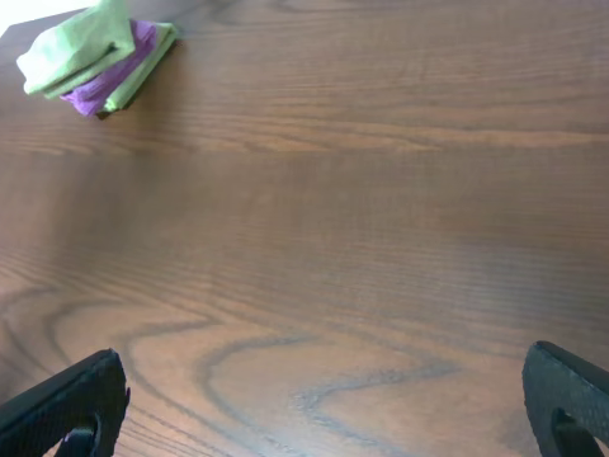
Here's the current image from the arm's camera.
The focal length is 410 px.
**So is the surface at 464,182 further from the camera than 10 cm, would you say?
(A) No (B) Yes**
B

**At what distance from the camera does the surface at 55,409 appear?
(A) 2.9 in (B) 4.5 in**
A

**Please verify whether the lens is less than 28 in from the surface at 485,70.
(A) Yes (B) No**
A

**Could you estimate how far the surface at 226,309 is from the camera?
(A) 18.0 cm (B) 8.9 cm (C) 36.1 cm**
C

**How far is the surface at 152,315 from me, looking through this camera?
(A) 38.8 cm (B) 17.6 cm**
A

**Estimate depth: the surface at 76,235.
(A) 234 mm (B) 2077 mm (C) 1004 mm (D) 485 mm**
D

